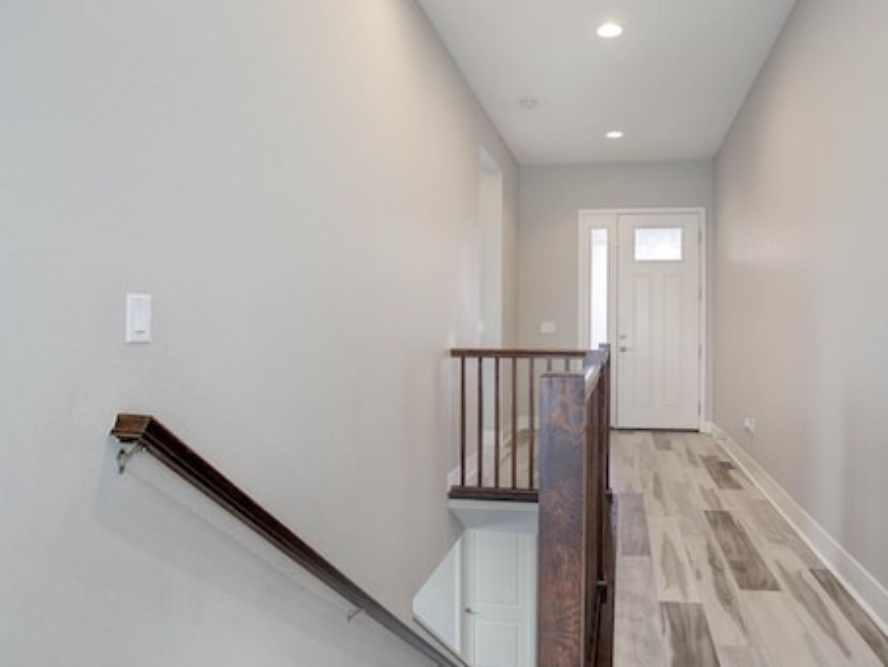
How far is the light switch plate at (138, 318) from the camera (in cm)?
143.8
